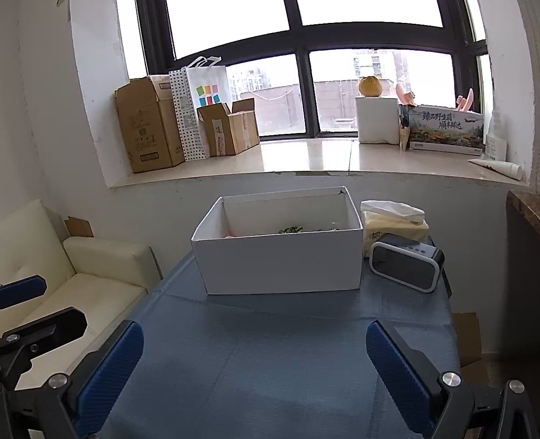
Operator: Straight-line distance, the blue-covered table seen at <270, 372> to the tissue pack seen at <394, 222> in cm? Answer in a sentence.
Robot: The distance separating the blue-covered table seen at <270, 372> and the tissue pack seen at <394, 222> is roughly 35.6 cm.
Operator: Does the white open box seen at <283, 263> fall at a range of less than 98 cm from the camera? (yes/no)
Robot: yes
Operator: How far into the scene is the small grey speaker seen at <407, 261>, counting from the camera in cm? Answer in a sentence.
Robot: In camera coordinates, the small grey speaker seen at <407, 261> has a depth of 41.9 cm.
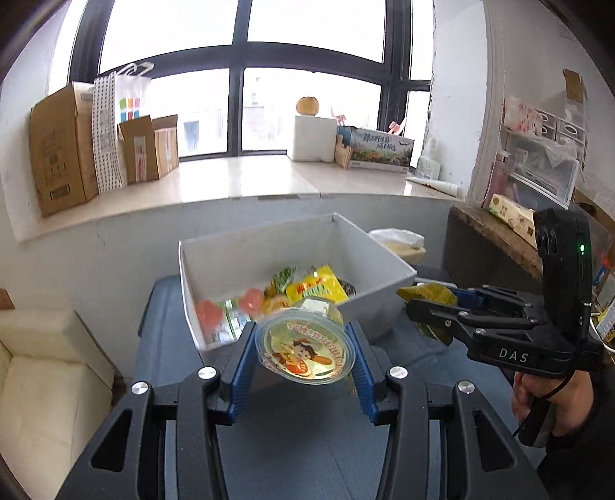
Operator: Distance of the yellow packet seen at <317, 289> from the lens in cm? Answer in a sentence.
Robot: The depth of the yellow packet seen at <317, 289> is 37.1 cm.
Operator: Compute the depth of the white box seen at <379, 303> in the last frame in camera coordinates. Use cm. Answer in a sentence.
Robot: The distance from the camera to the white box seen at <379, 303> in the last frame is 28.4 cm.
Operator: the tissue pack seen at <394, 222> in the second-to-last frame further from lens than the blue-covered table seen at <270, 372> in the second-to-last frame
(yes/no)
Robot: yes
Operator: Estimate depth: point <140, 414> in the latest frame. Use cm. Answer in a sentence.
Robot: Measured from the camera, point <140, 414> in the latest frame is 4.9 cm away.
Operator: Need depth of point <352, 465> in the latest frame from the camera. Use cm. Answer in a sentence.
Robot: Relative to the camera, point <352, 465> in the latest frame sits at a depth of 19.0 cm.
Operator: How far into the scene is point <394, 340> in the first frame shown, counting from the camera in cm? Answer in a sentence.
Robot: Point <394, 340> in the first frame shown lies at roughly 8.9 cm from the camera.
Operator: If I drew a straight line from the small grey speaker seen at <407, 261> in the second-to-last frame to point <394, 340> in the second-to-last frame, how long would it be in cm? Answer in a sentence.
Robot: The segment joining the small grey speaker seen at <407, 261> in the second-to-last frame and point <394, 340> in the second-to-last frame has a length of 38.1 cm.
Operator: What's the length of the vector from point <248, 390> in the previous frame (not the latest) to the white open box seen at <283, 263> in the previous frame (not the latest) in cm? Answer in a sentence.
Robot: Point <248, 390> in the previous frame (not the latest) and the white open box seen at <283, 263> in the previous frame (not the latest) are 20.9 cm apart.
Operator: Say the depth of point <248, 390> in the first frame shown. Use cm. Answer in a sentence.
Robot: From the lens, point <248, 390> in the first frame shown is about 29.9 cm away.
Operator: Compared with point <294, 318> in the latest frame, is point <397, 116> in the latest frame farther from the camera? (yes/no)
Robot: yes
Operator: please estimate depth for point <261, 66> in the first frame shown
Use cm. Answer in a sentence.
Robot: Point <261, 66> in the first frame shown lies at roughly 112.6 cm from the camera.
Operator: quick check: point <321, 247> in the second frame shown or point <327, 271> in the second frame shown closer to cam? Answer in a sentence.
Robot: When point <321, 247> in the second frame shown and point <327, 271> in the second frame shown are compared by distance to the camera, the closer is point <327, 271> in the second frame shown.
